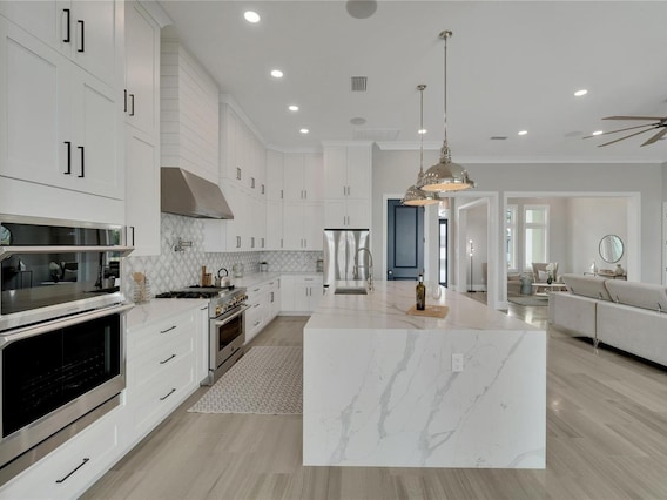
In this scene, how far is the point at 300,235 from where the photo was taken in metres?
6.07

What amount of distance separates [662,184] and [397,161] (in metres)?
5.65

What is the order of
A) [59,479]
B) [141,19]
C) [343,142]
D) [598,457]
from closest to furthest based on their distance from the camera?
1. [59,479]
2. [598,457]
3. [141,19]
4. [343,142]

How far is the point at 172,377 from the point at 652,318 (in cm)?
478

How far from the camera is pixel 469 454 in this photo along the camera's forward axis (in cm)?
185

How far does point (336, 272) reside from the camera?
5.50 metres

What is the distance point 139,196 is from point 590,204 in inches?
447

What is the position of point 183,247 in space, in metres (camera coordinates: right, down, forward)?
(-1.68, -0.03, 3.63)

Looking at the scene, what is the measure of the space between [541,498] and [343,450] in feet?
3.62

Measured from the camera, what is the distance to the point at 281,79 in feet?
11.7

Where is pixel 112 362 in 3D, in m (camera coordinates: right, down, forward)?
(-1.29, 0.66, 1.90)

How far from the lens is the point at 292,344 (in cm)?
432

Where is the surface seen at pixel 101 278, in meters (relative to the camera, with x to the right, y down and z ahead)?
(-1.29, 0.16, 1.82)

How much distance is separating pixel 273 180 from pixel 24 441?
506 centimetres

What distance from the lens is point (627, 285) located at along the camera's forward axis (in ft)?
11.7

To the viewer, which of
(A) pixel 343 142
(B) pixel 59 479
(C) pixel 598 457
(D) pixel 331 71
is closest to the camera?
(B) pixel 59 479

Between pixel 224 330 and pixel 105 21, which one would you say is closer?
pixel 105 21

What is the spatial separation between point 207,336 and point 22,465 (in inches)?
66.7

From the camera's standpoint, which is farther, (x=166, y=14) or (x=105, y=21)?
(x=166, y=14)

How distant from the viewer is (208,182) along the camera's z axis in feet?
11.9

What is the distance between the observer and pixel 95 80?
1.78 meters

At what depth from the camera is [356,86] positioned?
11.8ft

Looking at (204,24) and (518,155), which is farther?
(518,155)
